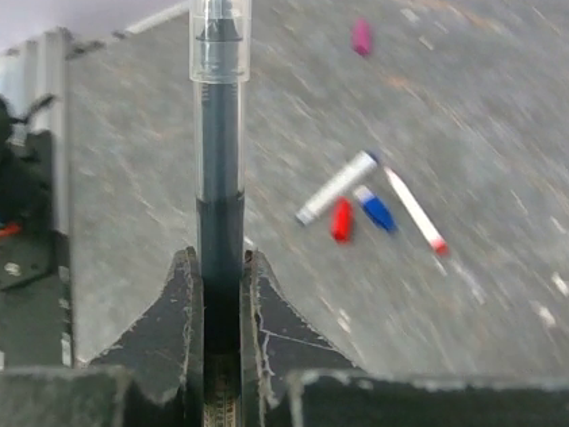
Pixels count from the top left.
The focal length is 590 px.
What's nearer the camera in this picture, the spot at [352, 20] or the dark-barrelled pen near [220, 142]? dark-barrelled pen near [220, 142]
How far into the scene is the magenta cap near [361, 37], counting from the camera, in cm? 58.2
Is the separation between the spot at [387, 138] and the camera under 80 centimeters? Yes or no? Yes.
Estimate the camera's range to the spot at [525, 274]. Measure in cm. 40.4
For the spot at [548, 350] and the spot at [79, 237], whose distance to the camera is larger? spot at [79, 237]
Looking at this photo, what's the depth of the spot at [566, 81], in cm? 48.7
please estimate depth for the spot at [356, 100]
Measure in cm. 53.7
